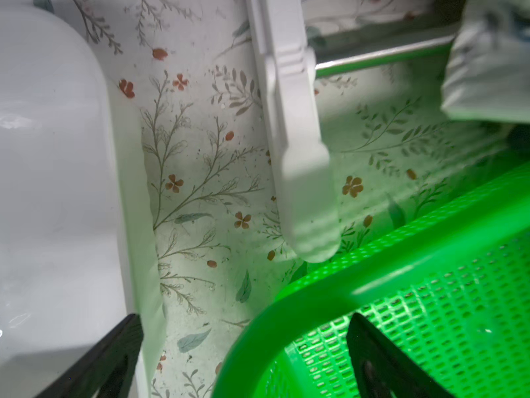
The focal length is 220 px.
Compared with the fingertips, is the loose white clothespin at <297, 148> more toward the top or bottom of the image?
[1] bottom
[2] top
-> [2]
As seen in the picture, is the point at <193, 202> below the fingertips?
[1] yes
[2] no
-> [2]
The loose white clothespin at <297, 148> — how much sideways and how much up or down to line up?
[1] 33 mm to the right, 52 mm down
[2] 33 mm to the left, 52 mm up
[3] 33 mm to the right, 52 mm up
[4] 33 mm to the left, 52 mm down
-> [3]
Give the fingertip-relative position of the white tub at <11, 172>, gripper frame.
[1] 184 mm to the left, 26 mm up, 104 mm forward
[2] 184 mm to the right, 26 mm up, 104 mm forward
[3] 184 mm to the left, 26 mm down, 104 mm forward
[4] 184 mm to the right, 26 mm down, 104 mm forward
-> [1]
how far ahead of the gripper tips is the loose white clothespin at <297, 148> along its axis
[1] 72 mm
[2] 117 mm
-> [1]
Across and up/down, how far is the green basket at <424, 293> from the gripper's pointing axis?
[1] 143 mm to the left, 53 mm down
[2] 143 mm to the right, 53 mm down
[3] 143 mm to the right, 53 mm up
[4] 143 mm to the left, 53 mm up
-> [2]
